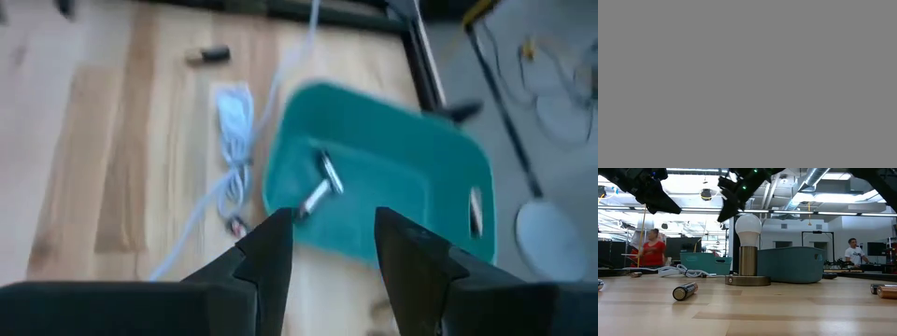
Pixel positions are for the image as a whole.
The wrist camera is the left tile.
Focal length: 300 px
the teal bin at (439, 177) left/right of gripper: right
